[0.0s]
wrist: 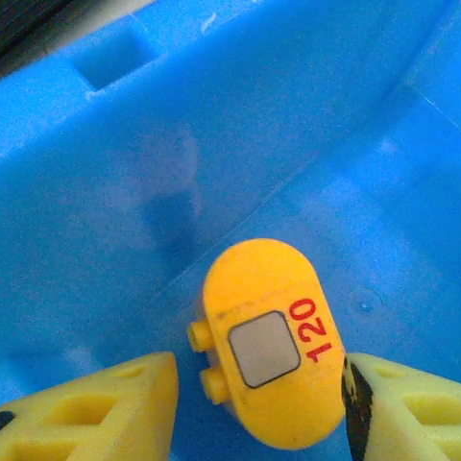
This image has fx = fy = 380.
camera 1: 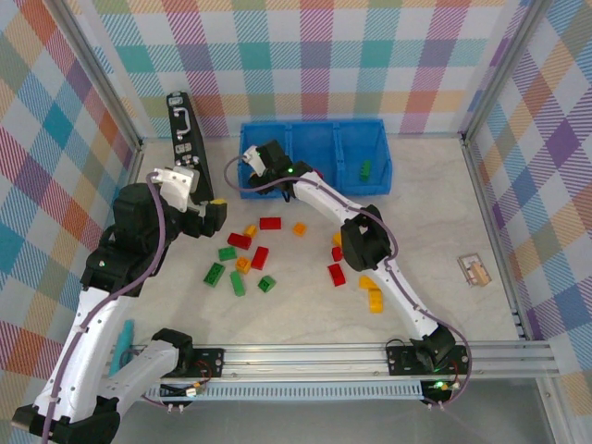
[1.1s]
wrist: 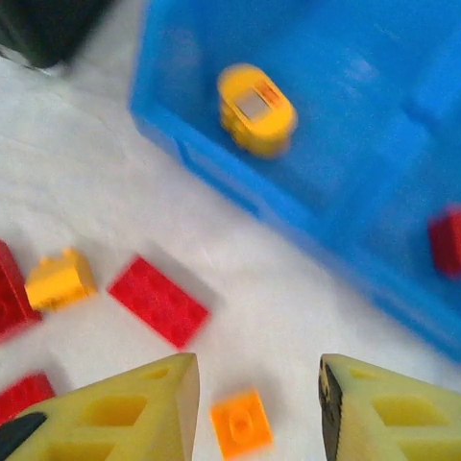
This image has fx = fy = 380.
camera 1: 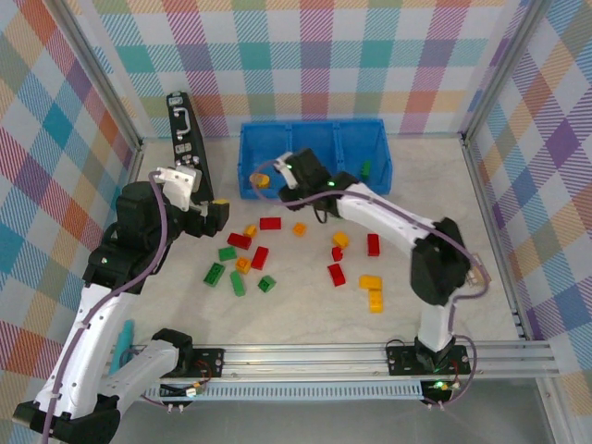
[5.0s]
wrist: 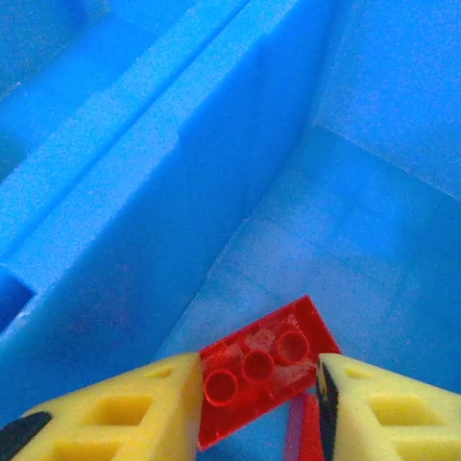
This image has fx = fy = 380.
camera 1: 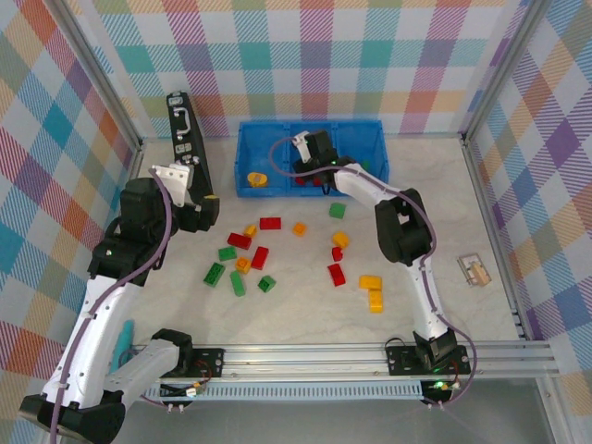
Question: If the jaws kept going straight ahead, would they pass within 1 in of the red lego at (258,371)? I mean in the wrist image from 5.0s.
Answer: No.

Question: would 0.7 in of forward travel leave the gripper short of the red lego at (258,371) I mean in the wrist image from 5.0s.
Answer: Yes.

